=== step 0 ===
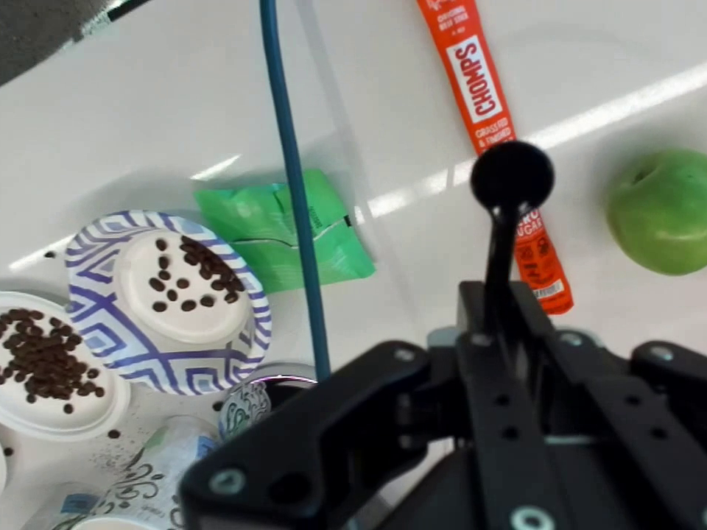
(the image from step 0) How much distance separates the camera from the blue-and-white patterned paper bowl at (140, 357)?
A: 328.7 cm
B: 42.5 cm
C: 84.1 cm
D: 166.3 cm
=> B: 42.5 cm
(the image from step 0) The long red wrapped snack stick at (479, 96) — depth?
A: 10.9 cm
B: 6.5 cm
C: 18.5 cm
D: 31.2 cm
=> D: 31.2 cm
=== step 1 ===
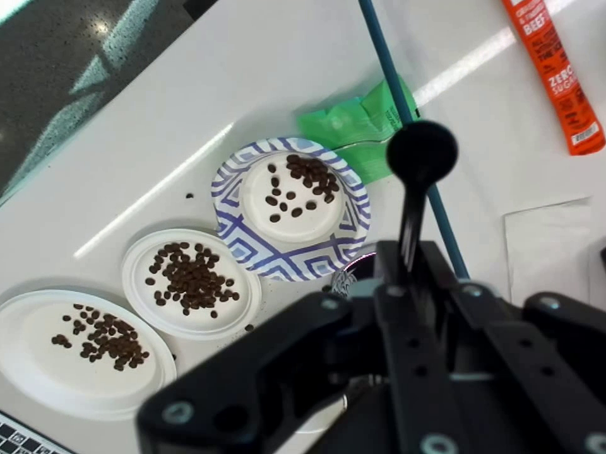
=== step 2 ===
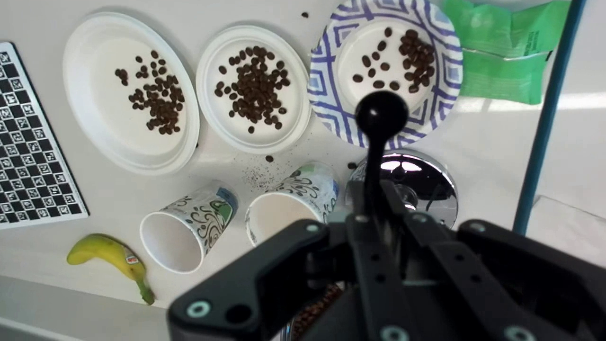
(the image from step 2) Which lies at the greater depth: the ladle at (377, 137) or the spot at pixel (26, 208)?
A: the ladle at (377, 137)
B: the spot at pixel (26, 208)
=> B: the spot at pixel (26, 208)
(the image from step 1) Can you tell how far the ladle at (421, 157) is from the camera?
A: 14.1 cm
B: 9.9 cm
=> A: 14.1 cm
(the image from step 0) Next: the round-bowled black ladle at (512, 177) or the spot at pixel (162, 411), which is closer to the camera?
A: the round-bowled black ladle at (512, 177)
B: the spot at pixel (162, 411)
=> A: the round-bowled black ladle at (512, 177)
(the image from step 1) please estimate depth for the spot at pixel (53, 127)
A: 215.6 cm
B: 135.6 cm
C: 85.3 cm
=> B: 135.6 cm
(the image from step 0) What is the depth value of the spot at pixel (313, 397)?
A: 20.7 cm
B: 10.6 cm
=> B: 10.6 cm
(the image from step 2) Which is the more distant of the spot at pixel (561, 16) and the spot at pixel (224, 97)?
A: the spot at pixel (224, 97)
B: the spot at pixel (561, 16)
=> A: the spot at pixel (224, 97)
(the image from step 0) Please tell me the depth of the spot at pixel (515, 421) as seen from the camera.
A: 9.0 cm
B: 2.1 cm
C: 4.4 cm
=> A: 9.0 cm
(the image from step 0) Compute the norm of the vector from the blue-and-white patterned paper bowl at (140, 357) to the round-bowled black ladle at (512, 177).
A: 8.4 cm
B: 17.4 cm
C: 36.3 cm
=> C: 36.3 cm
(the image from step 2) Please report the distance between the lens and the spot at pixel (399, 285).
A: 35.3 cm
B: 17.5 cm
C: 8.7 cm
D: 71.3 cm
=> C: 8.7 cm
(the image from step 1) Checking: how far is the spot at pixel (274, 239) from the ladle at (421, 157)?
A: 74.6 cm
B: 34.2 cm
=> B: 34.2 cm
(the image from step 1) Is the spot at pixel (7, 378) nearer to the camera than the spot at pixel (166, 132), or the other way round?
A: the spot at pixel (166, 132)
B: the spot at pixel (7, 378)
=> A: the spot at pixel (166, 132)
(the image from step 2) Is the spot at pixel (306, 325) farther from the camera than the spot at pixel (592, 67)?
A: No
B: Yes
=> B: Yes
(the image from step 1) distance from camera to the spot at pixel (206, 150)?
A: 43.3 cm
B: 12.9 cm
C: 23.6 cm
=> A: 43.3 cm
